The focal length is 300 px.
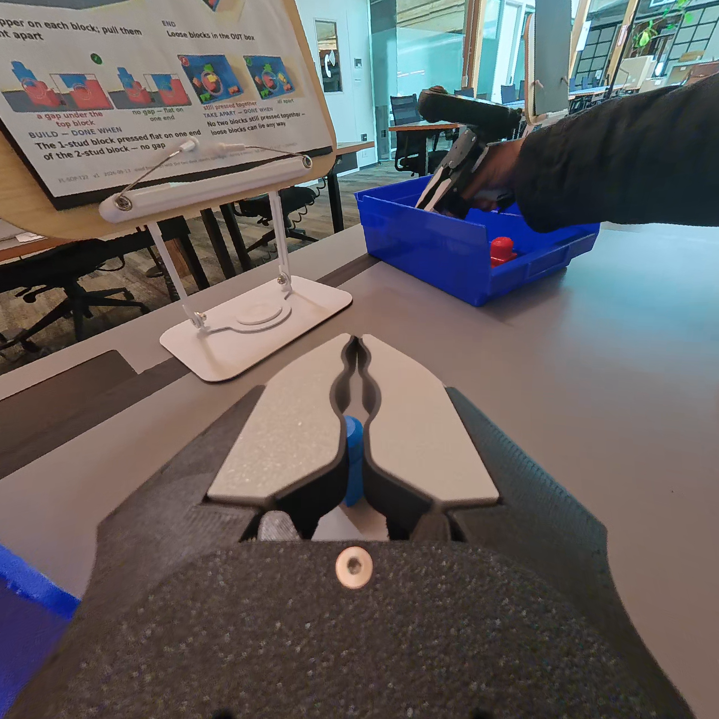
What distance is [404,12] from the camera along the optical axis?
484.7 centimetres

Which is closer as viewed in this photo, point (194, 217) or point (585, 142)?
point (585, 142)

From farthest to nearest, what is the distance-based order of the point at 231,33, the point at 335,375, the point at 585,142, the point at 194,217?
1. the point at 194,217
2. the point at 585,142
3. the point at 231,33
4. the point at 335,375

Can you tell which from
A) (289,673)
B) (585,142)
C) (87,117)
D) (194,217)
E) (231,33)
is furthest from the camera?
(194,217)

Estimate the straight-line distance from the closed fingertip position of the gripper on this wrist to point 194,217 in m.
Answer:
4.90

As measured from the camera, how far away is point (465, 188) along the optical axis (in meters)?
0.42

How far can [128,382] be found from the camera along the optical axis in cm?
33.4

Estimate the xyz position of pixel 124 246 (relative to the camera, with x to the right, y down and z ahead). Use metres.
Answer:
(-1.029, -0.494, 1.319)

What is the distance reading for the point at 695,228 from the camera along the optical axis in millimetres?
507

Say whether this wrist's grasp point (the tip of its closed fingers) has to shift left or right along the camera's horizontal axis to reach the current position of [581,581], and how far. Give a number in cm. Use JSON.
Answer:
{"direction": "right", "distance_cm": 3.9}

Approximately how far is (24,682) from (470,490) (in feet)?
0.82

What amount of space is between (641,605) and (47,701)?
0.23 metres

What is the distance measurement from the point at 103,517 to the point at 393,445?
25.5cm

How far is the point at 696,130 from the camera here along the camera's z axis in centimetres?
25.5

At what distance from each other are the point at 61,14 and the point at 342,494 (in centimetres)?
38.2

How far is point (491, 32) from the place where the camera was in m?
4.84

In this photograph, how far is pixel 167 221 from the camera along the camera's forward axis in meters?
1.36

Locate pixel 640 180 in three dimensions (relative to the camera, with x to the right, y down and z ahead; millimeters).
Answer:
(272, -174, 292)

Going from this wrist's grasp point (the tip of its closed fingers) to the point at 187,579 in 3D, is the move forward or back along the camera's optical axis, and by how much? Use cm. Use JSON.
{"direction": "back", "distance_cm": 9.7}

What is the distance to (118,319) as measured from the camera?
1993 mm

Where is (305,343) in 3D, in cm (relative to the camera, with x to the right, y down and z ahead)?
(-6.4, -1.9, 36.0)

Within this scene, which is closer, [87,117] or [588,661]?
[588,661]

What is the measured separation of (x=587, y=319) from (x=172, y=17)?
49.4 centimetres

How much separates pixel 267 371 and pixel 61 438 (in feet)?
0.63

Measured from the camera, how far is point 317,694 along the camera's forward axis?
37mm

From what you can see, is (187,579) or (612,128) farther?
(612,128)

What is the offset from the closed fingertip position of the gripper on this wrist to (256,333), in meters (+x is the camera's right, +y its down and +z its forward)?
(-0.128, -0.023, 0.235)
